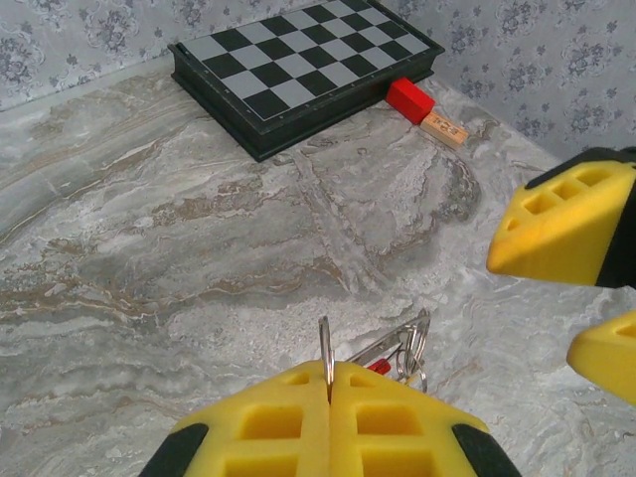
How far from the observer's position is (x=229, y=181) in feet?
1.39

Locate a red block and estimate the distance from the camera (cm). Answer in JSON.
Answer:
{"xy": [410, 99], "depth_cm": 52.6}

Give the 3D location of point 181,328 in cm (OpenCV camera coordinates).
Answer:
(-12.0, 7.6, 33.0)

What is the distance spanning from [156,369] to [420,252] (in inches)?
11.02

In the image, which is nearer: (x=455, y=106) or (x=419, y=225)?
(x=419, y=225)

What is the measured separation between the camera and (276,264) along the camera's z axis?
381 millimetres

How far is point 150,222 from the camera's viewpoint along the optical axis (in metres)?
0.38

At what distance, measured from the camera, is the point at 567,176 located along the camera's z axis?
16.1cm

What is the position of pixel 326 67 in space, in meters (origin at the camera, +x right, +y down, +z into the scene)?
(0.005, -0.224, 0.506)

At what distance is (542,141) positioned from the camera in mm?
645

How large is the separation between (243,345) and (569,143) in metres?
0.59

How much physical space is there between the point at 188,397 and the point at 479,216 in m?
0.37

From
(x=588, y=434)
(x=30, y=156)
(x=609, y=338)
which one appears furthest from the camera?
(x=30, y=156)

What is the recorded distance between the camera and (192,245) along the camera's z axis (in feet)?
1.23

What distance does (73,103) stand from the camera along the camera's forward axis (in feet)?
1.44

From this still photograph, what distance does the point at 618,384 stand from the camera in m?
0.11

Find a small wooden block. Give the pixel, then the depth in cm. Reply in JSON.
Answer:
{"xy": [444, 129], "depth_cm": 52.7}

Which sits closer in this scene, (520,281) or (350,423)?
(350,423)

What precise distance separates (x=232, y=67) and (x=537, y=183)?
0.41 m
